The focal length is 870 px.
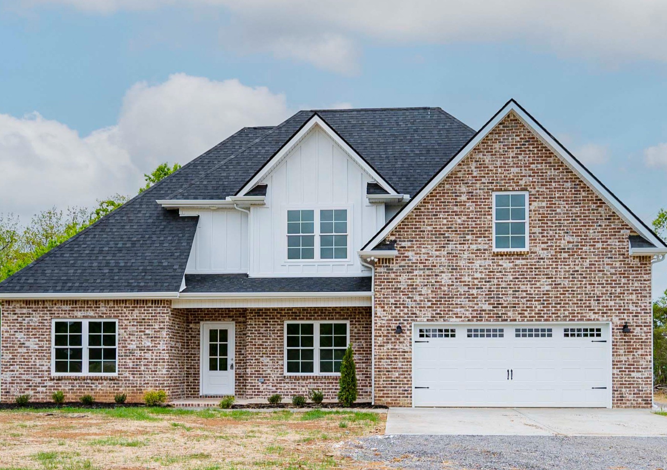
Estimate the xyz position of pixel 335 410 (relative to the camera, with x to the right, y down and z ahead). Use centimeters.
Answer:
(4, 402, 1990)

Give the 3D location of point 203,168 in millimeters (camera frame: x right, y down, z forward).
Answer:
(-3918, -1997, 26073)

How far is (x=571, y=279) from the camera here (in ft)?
68.2

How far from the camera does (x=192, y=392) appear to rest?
923 inches

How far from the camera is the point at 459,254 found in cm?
2092

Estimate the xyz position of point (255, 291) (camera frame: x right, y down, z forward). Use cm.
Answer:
(-199, 144, 2205)

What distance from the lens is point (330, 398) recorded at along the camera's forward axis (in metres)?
22.6

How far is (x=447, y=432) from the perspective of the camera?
51.0ft

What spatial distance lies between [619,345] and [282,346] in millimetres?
8444

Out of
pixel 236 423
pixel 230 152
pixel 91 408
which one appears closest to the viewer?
pixel 236 423

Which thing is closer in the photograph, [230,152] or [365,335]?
[365,335]

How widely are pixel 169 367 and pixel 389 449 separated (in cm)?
987

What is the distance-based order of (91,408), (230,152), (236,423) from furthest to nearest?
(230,152), (91,408), (236,423)

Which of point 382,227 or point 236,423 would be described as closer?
point 236,423

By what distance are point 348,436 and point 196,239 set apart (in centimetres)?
1047

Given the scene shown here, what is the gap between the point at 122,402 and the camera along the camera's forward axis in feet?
70.3

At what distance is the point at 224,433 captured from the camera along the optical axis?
15.5 m

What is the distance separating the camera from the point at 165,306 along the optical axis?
21.8 meters

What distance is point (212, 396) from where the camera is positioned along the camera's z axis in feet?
77.0

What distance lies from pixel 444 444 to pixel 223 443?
357cm

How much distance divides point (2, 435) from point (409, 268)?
9.94 metres

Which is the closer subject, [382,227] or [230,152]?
[382,227]

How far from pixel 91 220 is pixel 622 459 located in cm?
3935
